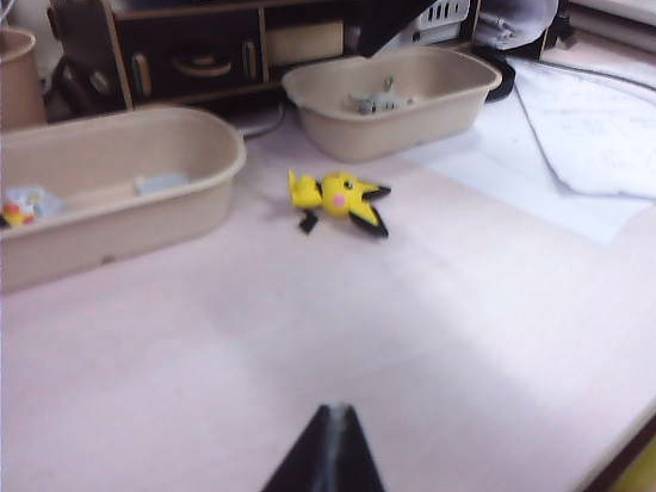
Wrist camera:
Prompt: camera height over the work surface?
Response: 8.6 inches

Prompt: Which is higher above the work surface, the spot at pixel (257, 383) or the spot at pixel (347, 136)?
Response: the spot at pixel (347, 136)

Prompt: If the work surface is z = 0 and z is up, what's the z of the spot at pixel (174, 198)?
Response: 1.7 inches

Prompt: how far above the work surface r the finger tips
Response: 5.2 inches

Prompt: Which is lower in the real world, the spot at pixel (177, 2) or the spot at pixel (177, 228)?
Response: the spot at pixel (177, 228)

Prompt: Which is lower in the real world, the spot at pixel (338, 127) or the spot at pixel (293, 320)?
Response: the spot at pixel (293, 320)

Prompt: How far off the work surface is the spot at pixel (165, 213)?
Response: 1.3 inches

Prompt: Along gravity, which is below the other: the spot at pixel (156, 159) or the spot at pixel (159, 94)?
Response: the spot at pixel (156, 159)

